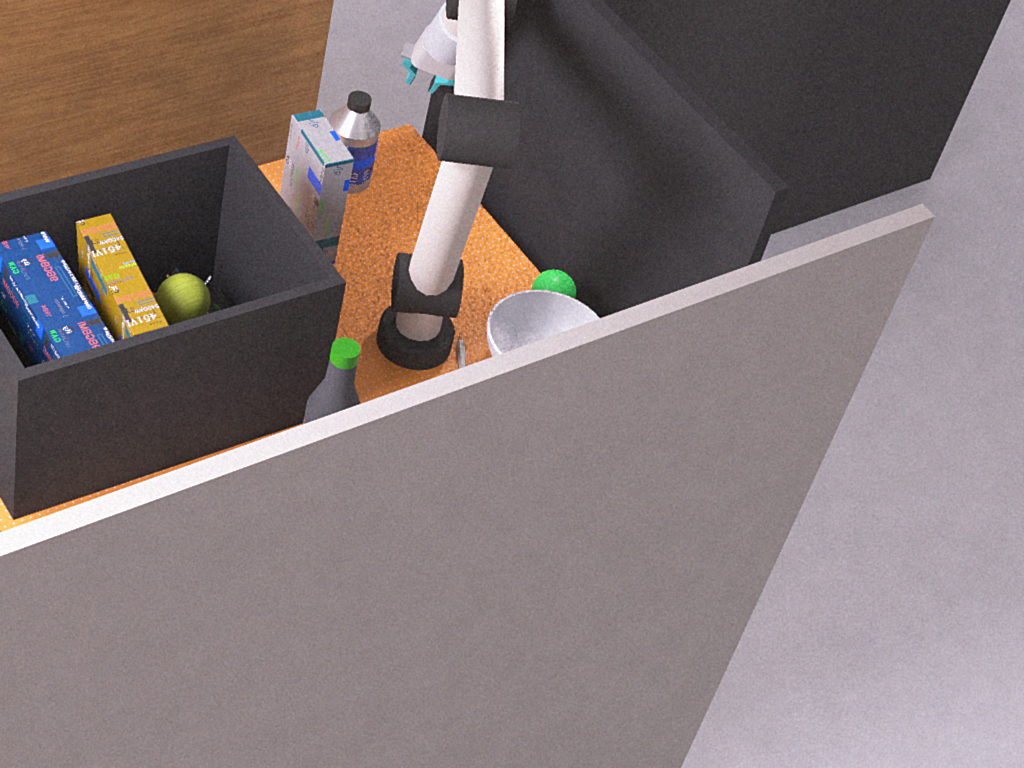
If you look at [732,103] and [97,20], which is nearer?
[97,20]

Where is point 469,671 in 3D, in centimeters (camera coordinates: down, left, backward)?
(30.1, 4.4, -214.1)

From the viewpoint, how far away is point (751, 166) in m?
2.277

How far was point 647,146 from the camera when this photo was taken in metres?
2.421

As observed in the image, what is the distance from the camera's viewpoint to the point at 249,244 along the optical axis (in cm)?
238.0

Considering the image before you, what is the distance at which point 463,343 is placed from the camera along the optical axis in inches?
98.50

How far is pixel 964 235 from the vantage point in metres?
4.194

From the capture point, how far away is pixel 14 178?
276.1 cm

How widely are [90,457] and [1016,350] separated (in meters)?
2.293

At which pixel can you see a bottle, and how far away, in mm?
(358, 137), 2595 mm

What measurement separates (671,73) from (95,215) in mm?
678

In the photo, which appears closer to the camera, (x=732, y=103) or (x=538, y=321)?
(x=538, y=321)

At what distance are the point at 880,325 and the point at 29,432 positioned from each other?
2.911 ft

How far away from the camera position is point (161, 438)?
2.240 meters

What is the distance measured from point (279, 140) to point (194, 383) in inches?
35.05

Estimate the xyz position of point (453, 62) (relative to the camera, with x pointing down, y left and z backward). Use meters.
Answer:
(-0.403, 0.073, -2.564)

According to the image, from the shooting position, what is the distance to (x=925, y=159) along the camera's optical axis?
166.24 inches

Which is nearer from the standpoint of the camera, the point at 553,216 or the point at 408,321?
the point at 408,321
